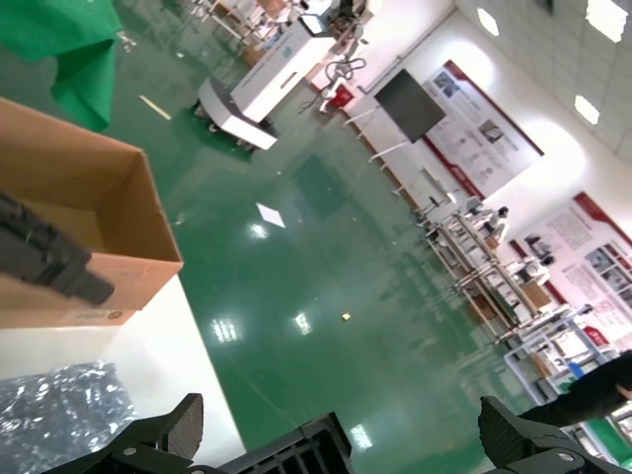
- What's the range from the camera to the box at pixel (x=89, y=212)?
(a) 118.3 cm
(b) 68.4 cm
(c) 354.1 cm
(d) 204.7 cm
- (b) 68.4 cm
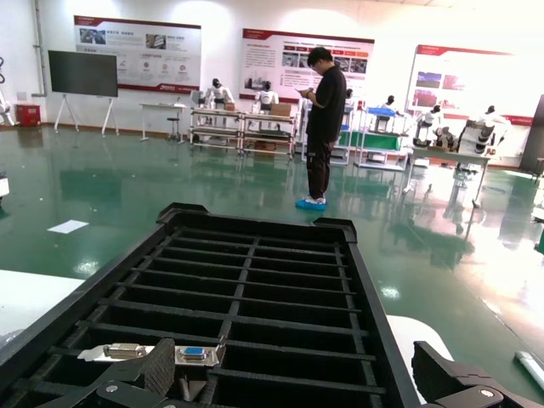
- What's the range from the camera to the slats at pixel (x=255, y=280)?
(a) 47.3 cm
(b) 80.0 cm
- (a) 47.3 cm
